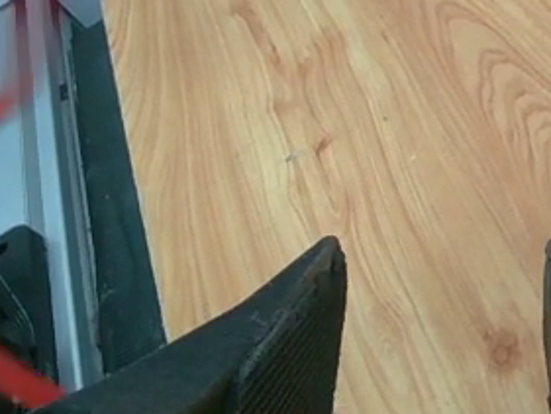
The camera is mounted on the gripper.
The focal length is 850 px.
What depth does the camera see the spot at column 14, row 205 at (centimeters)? 45.7
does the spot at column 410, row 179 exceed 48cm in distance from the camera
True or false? False
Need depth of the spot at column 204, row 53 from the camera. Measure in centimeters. 44.6
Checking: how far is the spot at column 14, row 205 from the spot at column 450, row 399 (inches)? 10.5
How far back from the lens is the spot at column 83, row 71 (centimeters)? 52.7
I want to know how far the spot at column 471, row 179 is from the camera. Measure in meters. 0.312
